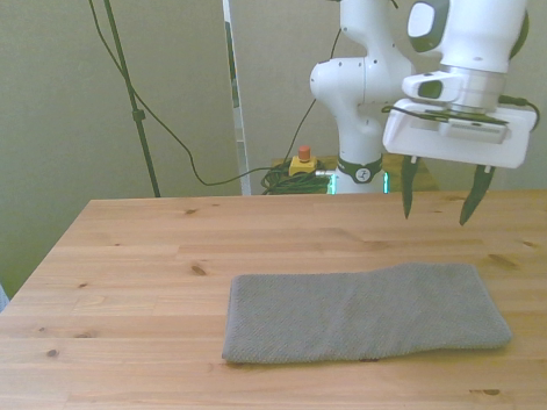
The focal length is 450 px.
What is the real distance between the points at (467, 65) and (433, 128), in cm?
9.0
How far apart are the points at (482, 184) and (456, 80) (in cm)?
16.3
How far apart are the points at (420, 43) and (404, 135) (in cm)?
13.2
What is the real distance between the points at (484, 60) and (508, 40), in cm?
3.4
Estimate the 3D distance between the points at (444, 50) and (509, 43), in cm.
8.2
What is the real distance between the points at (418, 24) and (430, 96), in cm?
11.7
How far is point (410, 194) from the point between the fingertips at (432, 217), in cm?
5.8
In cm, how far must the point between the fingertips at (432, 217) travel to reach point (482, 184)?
8.7
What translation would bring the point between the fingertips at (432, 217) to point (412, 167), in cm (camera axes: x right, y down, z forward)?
-4.1, -7.2, -4.1
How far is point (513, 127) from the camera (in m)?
0.616
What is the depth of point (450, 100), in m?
0.589
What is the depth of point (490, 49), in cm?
55.8
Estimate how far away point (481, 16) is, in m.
0.545
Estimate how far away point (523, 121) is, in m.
0.612
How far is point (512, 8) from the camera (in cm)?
53.7
